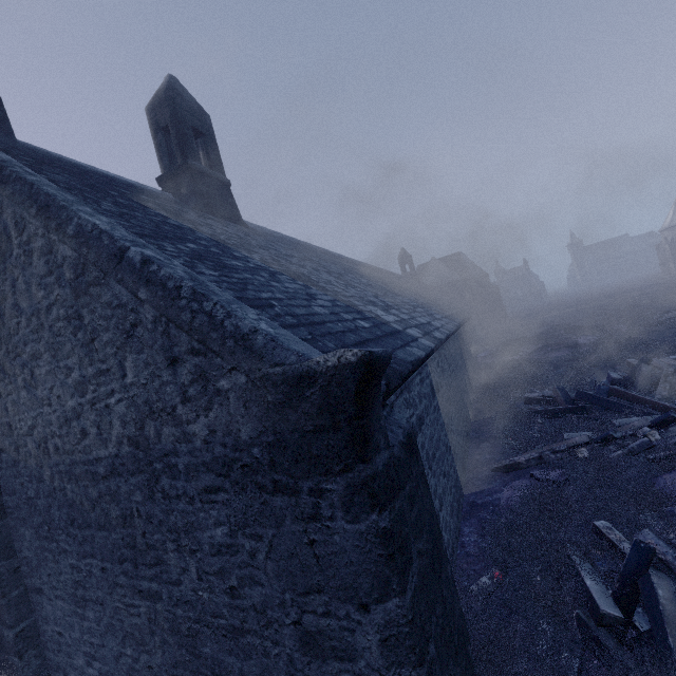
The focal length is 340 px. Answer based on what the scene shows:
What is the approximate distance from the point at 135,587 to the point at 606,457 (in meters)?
7.01

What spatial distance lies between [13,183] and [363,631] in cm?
529

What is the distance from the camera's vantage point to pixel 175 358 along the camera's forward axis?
267cm

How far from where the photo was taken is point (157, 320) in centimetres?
272

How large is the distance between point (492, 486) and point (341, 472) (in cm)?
557

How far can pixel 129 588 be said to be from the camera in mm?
3367

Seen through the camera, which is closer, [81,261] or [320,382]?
[320,382]

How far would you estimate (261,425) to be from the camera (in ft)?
7.72

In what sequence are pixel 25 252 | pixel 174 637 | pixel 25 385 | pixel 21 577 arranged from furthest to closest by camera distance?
pixel 21 577 > pixel 25 385 > pixel 25 252 > pixel 174 637

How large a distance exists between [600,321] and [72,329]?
91.0 feet

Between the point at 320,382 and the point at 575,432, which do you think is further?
the point at 575,432

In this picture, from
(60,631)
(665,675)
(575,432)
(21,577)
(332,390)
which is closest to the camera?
(332,390)

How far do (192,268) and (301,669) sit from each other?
386 centimetres

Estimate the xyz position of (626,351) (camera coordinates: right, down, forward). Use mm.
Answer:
(11612, 531, 13586)

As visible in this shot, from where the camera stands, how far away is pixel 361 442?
209cm

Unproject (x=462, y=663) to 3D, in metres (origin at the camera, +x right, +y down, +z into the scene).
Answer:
(0.96, 2.51, 2.60)

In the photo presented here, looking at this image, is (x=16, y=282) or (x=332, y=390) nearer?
(x=332, y=390)

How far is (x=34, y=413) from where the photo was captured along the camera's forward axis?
3.85m

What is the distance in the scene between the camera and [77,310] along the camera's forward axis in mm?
3229

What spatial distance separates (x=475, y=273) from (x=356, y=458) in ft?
174

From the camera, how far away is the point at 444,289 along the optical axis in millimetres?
48562

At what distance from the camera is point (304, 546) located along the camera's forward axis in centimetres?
231

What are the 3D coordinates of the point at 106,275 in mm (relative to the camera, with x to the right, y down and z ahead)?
(-2038, -552, 2971)
